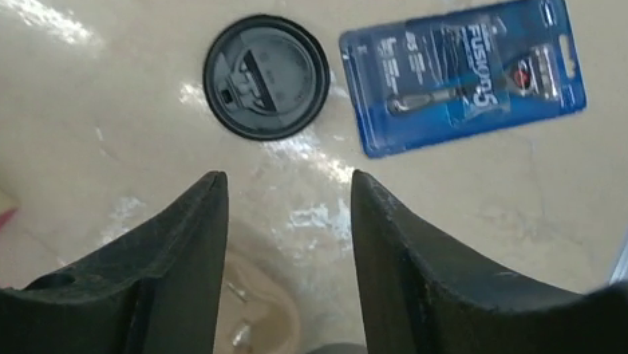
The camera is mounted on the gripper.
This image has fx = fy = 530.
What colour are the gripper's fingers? The gripper's fingers are black.
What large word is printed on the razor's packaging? Fusion5
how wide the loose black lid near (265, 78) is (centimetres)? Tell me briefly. The loose black lid near (265, 78): about 9.3 cm.
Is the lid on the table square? No, it's round.
